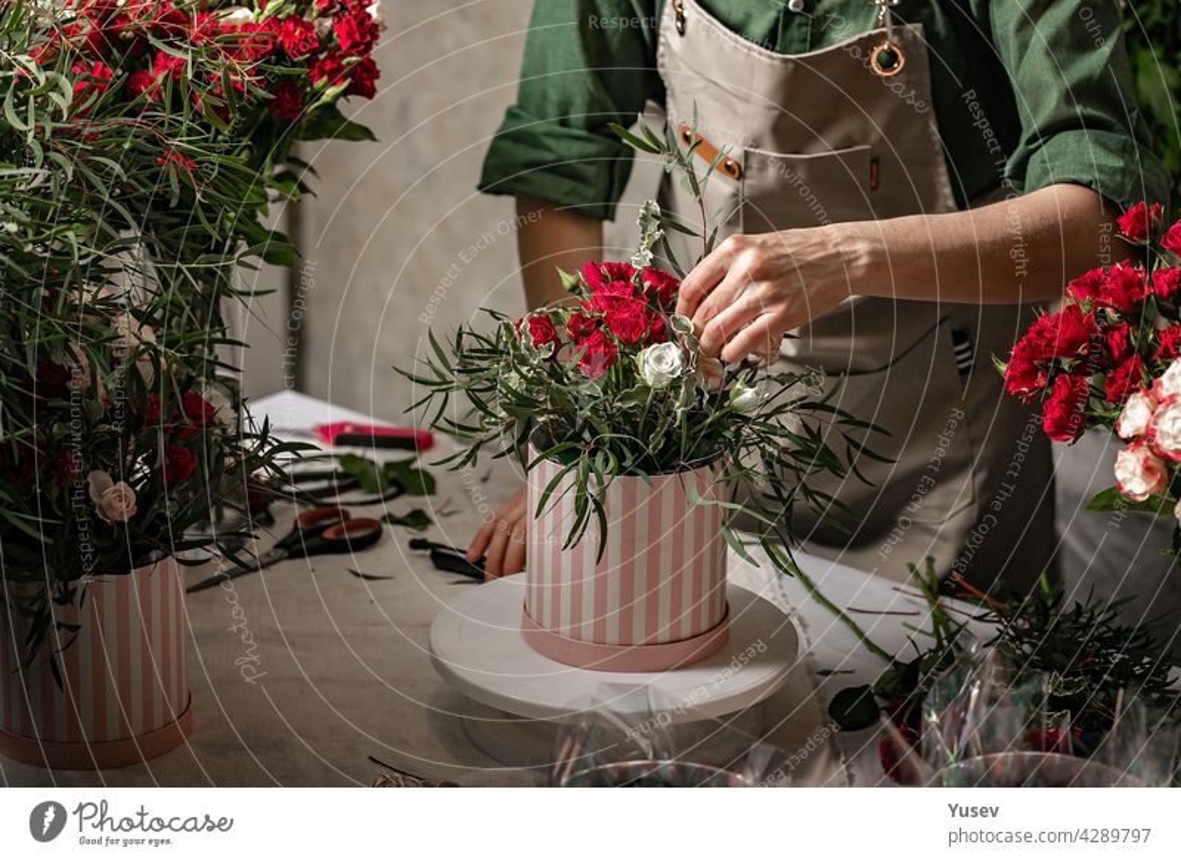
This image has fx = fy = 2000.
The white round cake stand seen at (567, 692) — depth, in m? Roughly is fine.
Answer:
1.50 m
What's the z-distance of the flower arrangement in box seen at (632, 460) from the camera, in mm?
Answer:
1489 mm
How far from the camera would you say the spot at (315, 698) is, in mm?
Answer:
1593 mm
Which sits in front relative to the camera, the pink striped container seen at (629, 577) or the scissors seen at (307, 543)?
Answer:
the pink striped container
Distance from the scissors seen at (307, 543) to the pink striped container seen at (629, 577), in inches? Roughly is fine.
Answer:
17 in
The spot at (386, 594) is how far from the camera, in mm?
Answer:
1750 mm
